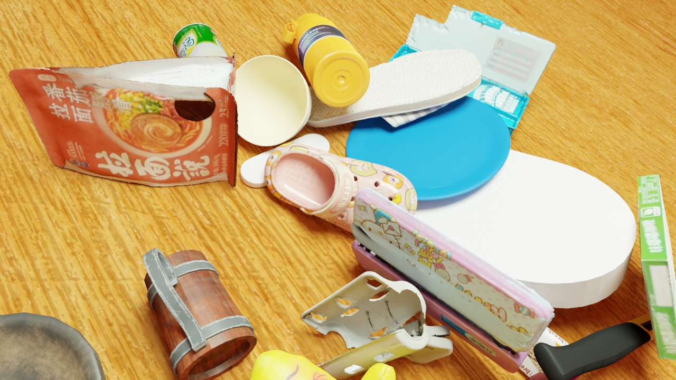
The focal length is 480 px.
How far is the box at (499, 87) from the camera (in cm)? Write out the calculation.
Edges: (414, 17), (536, 84)
Actual size across the view ≈ 22.6 cm
Size in pixels = sqrt((536 - 414)^2 + (84 - 17)^2) = 139 px
Distance from the camera = focal length * actual size / size in pixels = 480 * 22.6 / 139 = 78.0 cm
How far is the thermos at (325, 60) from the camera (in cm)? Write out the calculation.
Edges: (302, 14), (355, 102)
Actual size across the view ≈ 14.9 cm
Size in pixels = sqrt((355 - 302)^2 + (102 - 14)^2) = 103 px
Distance from the camera = focal length * actual size / size in pixels = 480 * 14.9 / 103 = 69.4 cm
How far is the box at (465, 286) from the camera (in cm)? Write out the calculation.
Edges: (354, 200), (535, 344)
Actual size across the view ≈ 23.6 cm
Size in pixels = sqrt((535 - 354)^2 + (344 - 200)^2) = 231 px
Distance from the camera = focal length * actual size / size in pixels = 480 * 23.6 / 231 = 49.0 cm
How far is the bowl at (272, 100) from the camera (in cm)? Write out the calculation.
Edges: (271, 55), (271, 146)
Actual size across the view ≈ 12.6 cm
Size in pixels = 146 - 55 = 91 px
Distance from the camera = focal length * actual size / size in pixels = 480 * 12.6 / 91 = 66.5 cm
